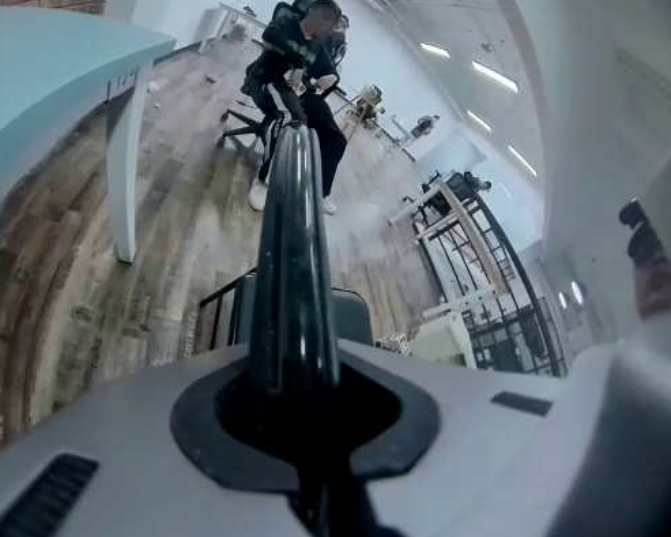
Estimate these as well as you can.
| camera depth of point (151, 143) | 0.73 m |
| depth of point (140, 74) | 0.13 m |
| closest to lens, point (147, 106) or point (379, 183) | Point (147, 106) |
